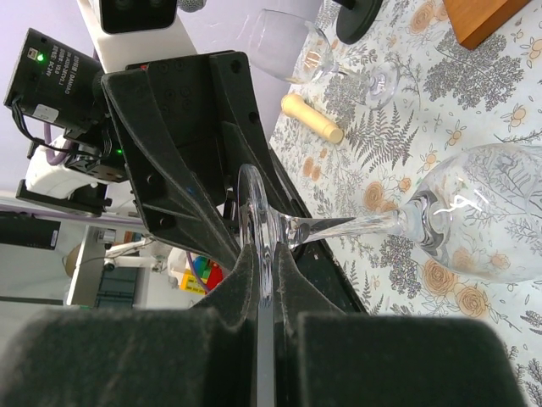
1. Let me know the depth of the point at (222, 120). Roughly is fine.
8 inches
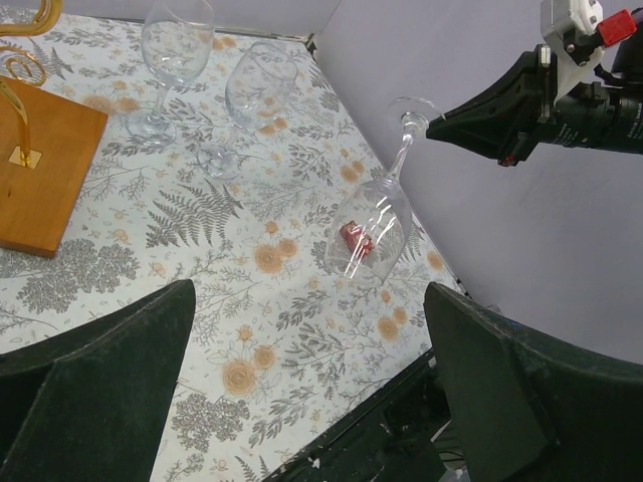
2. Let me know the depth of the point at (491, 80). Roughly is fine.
26 inches
